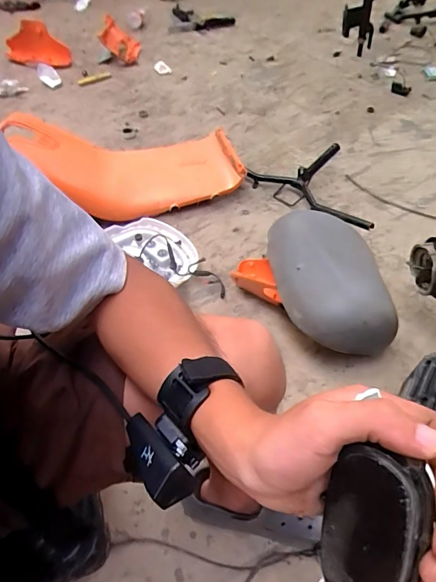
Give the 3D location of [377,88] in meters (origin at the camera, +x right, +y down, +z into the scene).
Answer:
(0.616, -0.783, 1.569)

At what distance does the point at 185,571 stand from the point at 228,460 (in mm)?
535

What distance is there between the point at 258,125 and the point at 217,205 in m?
0.433

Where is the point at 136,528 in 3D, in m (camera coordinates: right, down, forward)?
(-0.139, 0.402, 0.690)

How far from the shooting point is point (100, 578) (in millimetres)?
646

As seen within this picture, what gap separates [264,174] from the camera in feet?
4.168

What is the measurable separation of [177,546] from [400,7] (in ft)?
7.621

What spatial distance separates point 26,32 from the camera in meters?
1.600

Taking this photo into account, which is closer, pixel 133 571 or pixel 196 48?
pixel 133 571

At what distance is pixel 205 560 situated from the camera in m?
0.665

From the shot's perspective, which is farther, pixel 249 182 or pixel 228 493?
pixel 249 182

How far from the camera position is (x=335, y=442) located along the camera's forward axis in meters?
0.200

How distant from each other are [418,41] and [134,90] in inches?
52.46

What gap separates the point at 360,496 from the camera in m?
0.210

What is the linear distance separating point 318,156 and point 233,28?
0.865m

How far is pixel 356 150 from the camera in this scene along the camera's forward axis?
137.2cm

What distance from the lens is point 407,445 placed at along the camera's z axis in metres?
0.188

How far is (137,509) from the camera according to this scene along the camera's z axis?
0.707 meters

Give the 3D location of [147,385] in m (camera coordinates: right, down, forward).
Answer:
(-0.057, 0.076, 0.328)

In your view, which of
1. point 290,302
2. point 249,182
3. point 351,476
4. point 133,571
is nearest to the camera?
point 351,476

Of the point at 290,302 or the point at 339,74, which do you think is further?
the point at 339,74

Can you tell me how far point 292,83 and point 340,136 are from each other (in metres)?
0.361

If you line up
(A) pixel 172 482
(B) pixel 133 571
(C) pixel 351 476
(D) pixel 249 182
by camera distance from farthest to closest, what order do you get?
(D) pixel 249 182, (B) pixel 133 571, (A) pixel 172 482, (C) pixel 351 476
